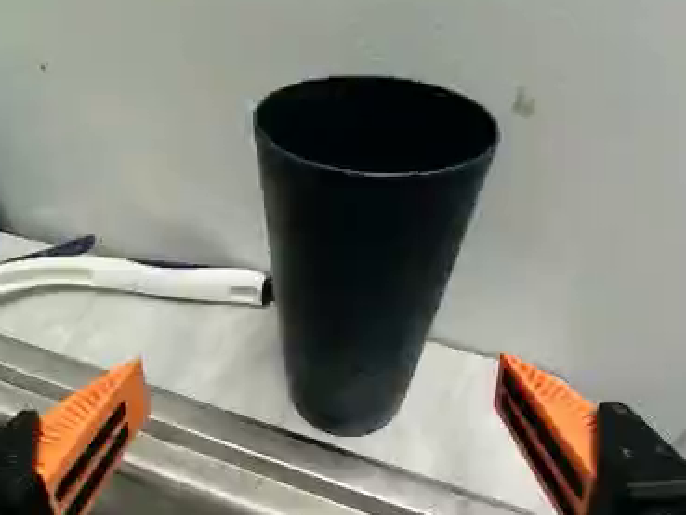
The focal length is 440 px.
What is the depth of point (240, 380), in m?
0.27
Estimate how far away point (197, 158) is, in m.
0.27
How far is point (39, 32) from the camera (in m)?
0.26
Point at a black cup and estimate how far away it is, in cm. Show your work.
Position in the image: (370, 283)
Edges: (266, 216), (446, 282)
Apparent span = sqrt((446 - 266)^2 + (282 - 216)^2) = 192 px
Real span ≈ 7.4 cm
Distance = focal length * real span / apparent span = 440 * 7.4 / 192 = 17.0 cm
